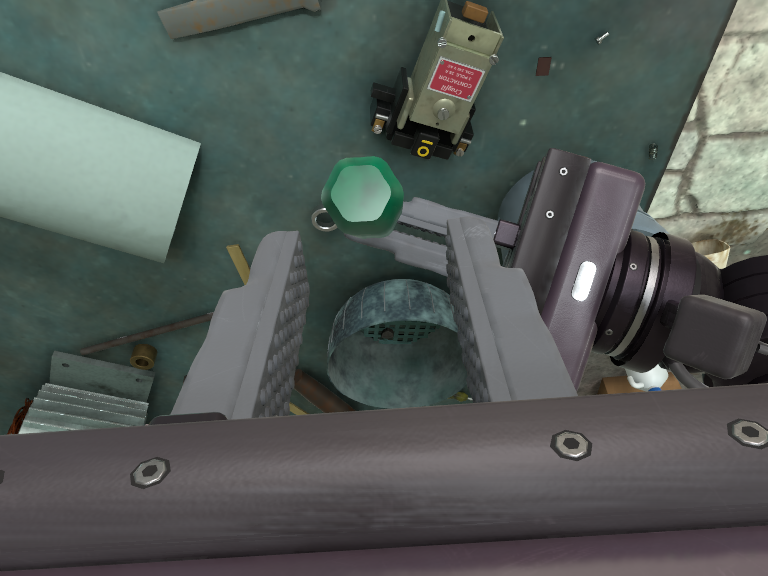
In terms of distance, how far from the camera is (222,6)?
395mm

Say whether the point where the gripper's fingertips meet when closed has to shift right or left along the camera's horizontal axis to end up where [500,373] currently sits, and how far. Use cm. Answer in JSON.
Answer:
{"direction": "right", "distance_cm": 2.2}

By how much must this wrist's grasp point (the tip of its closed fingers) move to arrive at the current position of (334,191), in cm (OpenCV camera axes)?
(-1.1, -1.7, -0.5)

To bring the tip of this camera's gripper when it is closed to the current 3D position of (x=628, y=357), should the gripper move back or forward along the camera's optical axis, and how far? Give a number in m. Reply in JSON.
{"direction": "forward", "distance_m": 0.121}

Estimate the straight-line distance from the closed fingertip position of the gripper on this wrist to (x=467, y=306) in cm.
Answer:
4.8

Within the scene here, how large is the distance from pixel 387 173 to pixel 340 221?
0.018 metres

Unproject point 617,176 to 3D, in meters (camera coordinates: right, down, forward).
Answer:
(0.108, -0.051, 0.273)

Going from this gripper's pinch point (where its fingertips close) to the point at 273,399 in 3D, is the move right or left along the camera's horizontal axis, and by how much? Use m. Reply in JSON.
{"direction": "left", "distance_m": 0.019}

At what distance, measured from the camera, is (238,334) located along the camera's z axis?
117mm

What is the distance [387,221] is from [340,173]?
0.018 metres

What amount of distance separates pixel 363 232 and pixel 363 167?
0.018 m

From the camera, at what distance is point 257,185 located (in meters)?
0.512

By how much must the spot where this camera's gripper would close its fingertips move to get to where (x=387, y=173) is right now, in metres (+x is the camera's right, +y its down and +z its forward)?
(0.003, -0.022, -0.003)

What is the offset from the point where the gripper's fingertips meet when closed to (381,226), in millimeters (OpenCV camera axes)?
(2, -8, -1)

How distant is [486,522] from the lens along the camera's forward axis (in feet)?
0.203

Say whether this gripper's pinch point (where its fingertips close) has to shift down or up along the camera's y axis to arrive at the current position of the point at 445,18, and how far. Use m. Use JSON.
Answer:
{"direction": "up", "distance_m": 0.163}

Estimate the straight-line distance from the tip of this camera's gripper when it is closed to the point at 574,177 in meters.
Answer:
0.151

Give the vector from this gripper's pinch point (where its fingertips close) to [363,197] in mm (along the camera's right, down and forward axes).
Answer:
(-3, -15, -5)

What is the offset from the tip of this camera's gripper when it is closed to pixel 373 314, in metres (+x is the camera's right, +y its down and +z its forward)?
(-0.008, 0.033, 0.387)

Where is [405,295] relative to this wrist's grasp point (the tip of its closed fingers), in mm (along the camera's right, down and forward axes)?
(23, 16, 398)
